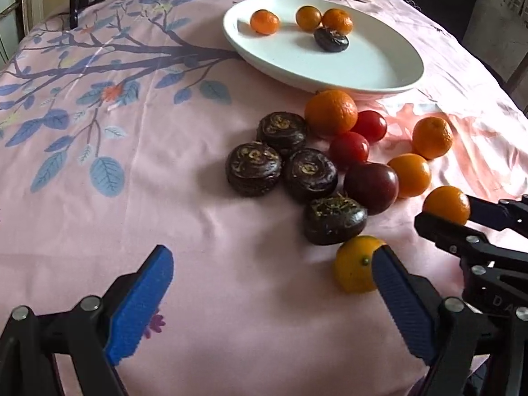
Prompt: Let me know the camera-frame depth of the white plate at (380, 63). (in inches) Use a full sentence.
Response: From the lens, the white plate at (380, 63) is about 12.7 inches away.

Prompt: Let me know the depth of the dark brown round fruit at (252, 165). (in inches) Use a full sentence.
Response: From the lens, the dark brown round fruit at (252, 165) is about 7.3 inches away.

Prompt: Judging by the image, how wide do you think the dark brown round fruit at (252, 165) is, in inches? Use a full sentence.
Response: The real-world width of the dark brown round fruit at (252, 165) is close to 1.5 inches.

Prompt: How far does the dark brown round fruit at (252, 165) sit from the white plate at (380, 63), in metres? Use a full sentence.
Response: In the real scene, the white plate at (380, 63) and the dark brown round fruit at (252, 165) are separated by 0.248 metres, point to point.

